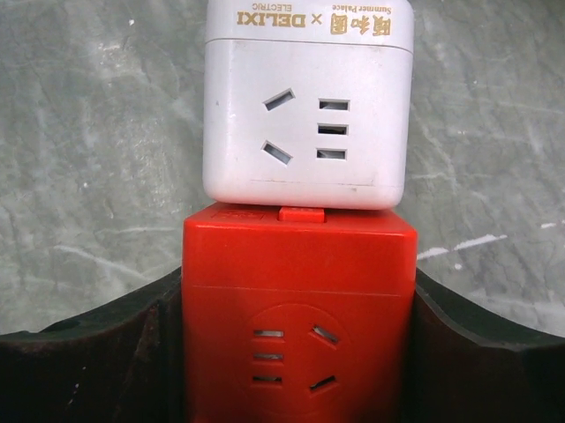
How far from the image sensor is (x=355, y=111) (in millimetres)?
98

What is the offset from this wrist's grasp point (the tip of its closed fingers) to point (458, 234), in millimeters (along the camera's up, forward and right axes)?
(8, 12, 69)

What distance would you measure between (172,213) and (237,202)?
0.07 m

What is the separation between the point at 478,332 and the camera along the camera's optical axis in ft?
0.22

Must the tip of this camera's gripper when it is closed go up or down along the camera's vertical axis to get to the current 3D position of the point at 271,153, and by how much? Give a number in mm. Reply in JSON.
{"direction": "up", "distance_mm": 33}

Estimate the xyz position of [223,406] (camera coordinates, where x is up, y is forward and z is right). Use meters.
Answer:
(-0.050, 0.100, -0.015)

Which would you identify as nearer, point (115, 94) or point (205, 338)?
point (205, 338)

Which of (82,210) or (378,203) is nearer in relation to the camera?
(378,203)

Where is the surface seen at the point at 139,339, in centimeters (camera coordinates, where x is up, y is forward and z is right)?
(-2.6, 8.0, -2.9)

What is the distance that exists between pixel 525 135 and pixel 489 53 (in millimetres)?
40

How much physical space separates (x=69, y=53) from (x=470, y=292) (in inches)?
7.81

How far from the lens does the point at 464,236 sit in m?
0.16

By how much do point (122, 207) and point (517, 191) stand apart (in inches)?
6.71

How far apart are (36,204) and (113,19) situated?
0.272 feet

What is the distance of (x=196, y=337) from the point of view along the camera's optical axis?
9.8 centimetres

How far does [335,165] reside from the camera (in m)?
0.10

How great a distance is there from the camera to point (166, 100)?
0.16 meters

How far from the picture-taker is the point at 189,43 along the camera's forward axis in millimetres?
164

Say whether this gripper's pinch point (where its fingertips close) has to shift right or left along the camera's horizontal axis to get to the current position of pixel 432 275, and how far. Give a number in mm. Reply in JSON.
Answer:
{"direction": "right", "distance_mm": 57}

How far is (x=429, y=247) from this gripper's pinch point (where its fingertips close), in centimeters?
5.7

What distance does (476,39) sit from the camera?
16.0cm

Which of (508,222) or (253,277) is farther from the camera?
(508,222)

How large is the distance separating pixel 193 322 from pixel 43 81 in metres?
0.13

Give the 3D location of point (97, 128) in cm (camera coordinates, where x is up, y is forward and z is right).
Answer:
(3.5, 16.5, -7.6)

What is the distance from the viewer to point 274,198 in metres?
0.10
